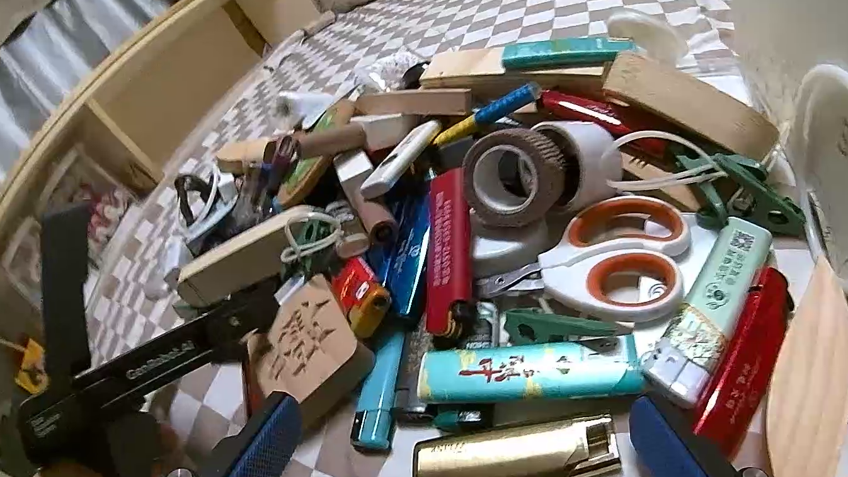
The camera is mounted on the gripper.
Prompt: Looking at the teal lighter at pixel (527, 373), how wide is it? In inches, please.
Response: 0.8 in

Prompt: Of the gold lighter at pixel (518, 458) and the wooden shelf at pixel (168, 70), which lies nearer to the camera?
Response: The gold lighter

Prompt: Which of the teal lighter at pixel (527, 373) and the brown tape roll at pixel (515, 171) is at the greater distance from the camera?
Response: The brown tape roll

